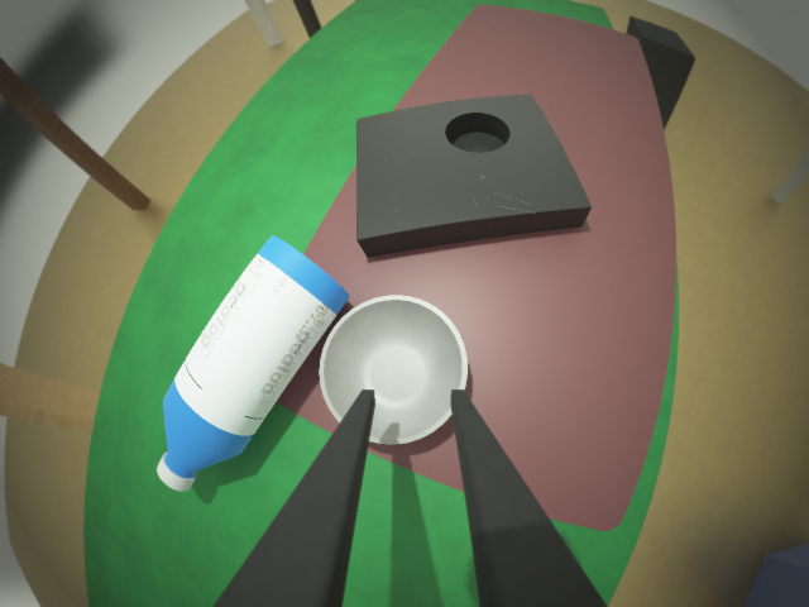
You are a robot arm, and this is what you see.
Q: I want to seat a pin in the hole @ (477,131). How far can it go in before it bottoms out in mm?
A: 24
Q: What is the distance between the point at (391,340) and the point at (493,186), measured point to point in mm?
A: 130
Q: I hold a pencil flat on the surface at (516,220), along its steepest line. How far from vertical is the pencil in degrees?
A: 2
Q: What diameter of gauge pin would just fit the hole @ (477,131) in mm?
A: 54
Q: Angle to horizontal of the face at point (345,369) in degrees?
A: 49
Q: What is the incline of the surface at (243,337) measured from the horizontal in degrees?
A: 24
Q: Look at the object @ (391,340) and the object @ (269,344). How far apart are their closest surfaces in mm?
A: 5
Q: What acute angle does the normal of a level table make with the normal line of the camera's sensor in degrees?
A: 23
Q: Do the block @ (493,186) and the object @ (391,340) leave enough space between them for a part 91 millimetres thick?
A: no
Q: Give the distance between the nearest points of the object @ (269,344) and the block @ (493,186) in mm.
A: 35
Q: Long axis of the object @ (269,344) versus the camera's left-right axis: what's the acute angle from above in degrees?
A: 55
